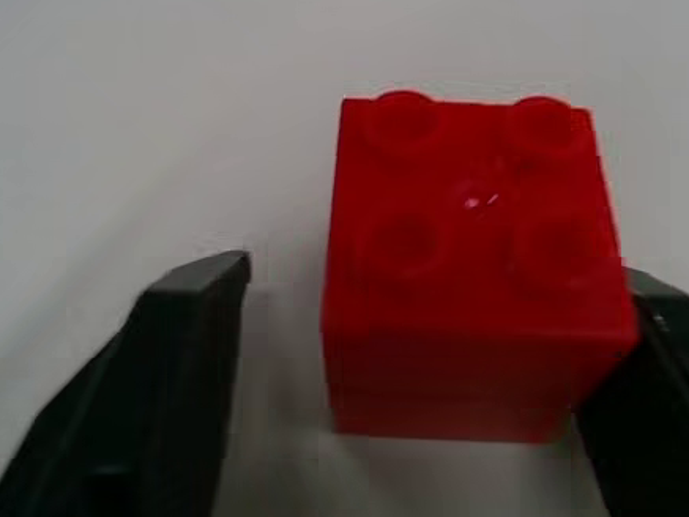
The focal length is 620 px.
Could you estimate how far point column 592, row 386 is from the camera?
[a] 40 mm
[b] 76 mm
b
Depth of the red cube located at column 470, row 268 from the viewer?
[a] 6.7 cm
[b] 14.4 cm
a
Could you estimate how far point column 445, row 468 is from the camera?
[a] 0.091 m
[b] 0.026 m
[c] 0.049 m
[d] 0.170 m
a
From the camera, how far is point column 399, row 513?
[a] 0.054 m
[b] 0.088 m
b
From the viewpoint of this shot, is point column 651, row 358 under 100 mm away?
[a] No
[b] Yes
b
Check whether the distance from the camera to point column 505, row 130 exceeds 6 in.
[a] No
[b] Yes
a
